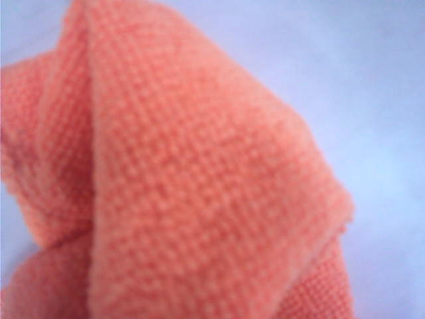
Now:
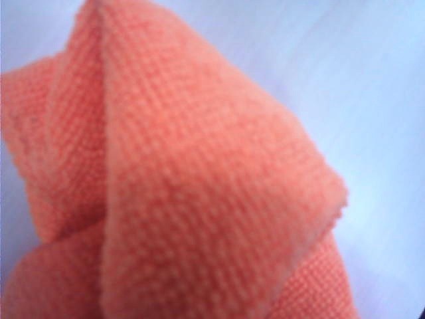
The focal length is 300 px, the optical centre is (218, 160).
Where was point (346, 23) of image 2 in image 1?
out of view
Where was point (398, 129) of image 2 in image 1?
out of view
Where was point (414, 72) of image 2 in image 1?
out of view
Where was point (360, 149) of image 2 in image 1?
out of view
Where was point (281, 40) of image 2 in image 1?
out of view
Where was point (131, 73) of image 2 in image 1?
moved
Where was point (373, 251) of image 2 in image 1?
out of view
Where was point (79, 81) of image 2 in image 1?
moved
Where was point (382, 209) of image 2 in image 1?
out of view
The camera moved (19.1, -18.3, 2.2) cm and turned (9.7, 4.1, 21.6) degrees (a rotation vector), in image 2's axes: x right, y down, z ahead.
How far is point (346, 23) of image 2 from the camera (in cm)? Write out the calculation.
Match in image 1: out of view, so can't triangulate
Estimated depth ≈ 11.3 cm
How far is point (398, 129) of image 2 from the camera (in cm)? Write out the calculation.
Match in image 1: out of view, so can't triangulate
Estimated depth ≈ 12.6 cm
